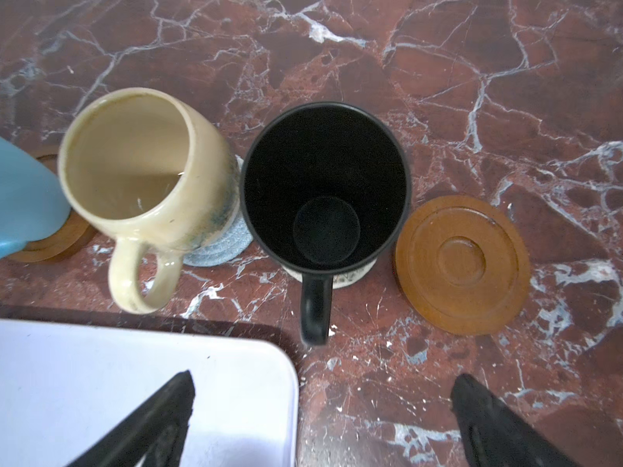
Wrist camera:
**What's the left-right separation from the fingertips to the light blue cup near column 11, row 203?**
23.0 cm to the left, more or less.

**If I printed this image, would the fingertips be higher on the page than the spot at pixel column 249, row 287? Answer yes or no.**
No.

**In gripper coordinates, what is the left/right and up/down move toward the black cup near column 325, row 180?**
The sideways and vertical offset from the gripper's axis to the black cup near column 325, row 180 is 0.8 cm to the right and 2.8 cm up.

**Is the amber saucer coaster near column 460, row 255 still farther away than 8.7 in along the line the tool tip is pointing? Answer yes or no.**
No

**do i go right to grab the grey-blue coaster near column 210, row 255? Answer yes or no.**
No

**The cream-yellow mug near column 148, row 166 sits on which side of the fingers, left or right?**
left

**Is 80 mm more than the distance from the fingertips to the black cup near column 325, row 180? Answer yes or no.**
No

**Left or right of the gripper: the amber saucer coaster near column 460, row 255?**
Right for the amber saucer coaster near column 460, row 255.

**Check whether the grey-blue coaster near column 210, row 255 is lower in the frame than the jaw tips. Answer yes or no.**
No.

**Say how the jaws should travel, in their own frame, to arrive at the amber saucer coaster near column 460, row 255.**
It's 12.2 cm to the right, 2.8 cm down and 12.9 cm forward.

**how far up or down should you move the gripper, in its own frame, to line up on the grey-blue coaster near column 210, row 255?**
The gripper's vertical error to the grey-blue coaster near column 210, row 255, expressed in its own frame, is 3.4 cm down.

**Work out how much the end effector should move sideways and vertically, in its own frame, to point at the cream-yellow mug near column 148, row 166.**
The alignment correction needed for the cream-yellow mug near column 148, row 166 in the gripper's frame is 13.6 cm to the left and 3.8 cm up.

